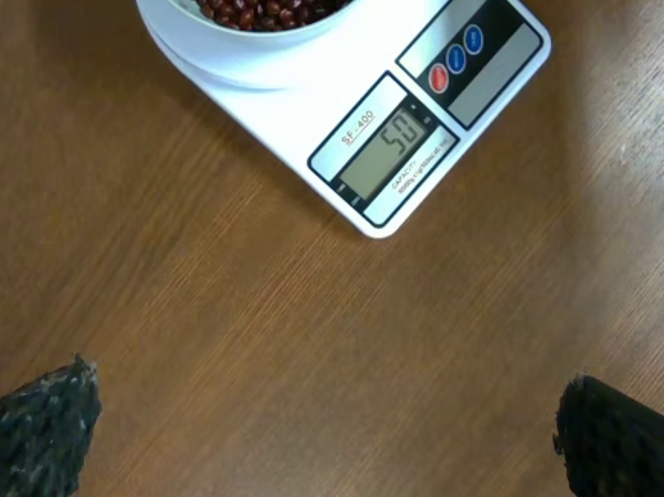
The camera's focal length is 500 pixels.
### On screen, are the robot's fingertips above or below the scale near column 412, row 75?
below

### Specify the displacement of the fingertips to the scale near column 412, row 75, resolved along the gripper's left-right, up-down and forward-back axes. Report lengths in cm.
4.2 centimeters right; 2.6 centimeters up; 20.7 centimeters forward

